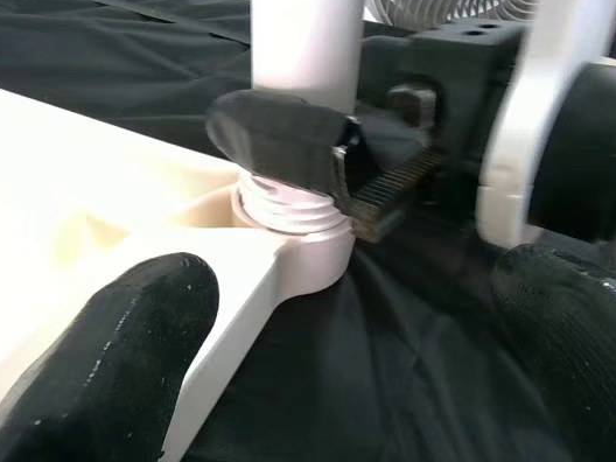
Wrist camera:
The z-distance from the camera to pixel (225, 431) is 15.0 cm.
Of pixel (236, 302) and pixel (268, 223), the one in front from the camera's view is pixel (236, 302).
The camera sees pixel (491, 180) at a depth of 10.7 cm.
Pixel (422, 377) has a depth from the camera of 17.5 cm.
The distance between the lens and pixel (113, 342) is 6.4 cm.
distance from pixel (225, 431) to pixel (491, 180) is roughly 11.2 cm
